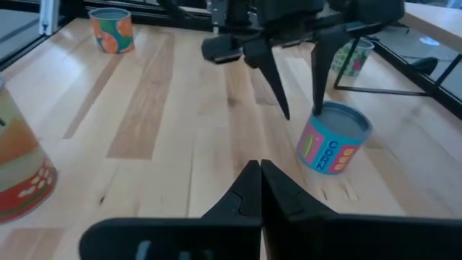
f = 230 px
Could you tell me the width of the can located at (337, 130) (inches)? 2.2 inches
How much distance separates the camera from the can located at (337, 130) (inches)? 9.1 inches
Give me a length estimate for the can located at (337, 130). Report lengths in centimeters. 7.9 centimeters
